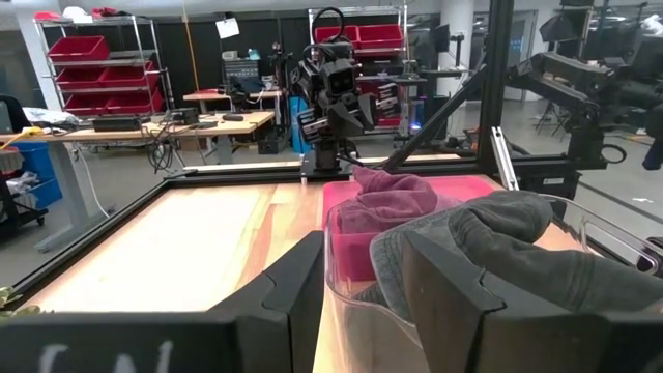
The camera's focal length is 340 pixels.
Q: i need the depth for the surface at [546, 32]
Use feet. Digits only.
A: 12.7
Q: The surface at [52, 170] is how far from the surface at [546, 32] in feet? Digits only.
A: 17.3
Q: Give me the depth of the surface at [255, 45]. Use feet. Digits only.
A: 14.5
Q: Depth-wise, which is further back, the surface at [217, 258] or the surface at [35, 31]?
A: surface at [35, 31]
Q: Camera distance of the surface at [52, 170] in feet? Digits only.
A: 9.3
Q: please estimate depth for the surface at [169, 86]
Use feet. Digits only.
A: 14.5
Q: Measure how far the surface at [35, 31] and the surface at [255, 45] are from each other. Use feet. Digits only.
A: 8.6
